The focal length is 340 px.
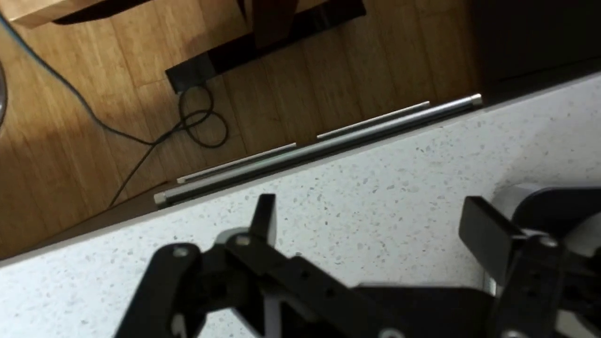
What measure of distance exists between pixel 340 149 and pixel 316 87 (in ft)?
2.762

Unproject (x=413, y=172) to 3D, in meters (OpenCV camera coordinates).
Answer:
(0.086, 0.002, 0.268)

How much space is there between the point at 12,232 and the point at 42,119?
0.379 metres

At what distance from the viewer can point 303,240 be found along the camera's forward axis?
0.862 feet

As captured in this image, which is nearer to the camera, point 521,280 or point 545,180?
point 521,280

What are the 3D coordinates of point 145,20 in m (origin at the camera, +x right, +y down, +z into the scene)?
(-0.495, -0.472, 1.084)

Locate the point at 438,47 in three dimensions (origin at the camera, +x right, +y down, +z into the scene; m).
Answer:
(0.455, -0.415, 1.161)

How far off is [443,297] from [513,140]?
231 mm

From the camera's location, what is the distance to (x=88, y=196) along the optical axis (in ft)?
3.688

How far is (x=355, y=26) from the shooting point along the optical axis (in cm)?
113.0

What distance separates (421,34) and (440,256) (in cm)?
105.7

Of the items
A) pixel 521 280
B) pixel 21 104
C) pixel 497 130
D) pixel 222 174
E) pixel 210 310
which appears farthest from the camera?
pixel 21 104

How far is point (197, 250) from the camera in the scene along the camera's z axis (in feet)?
0.355

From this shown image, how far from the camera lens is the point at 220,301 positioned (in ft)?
0.374

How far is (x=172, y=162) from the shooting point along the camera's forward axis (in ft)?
3.711

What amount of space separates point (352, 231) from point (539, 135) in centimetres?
17.0

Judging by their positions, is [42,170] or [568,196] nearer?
[568,196]

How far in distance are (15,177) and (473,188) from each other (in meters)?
1.335

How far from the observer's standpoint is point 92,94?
109.1 cm

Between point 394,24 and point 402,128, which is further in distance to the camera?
point 394,24

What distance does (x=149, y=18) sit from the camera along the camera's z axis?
3.558ft

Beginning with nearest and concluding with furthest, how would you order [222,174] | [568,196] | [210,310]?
[210,310] → [568,196] → [222,174]

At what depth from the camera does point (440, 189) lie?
0.891 feet
